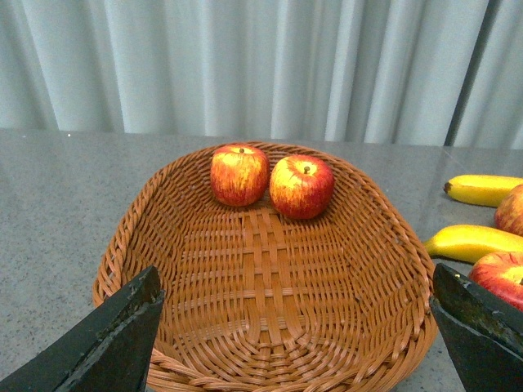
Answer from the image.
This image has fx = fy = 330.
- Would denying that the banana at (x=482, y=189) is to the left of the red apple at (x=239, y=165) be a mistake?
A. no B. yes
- A
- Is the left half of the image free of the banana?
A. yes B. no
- A
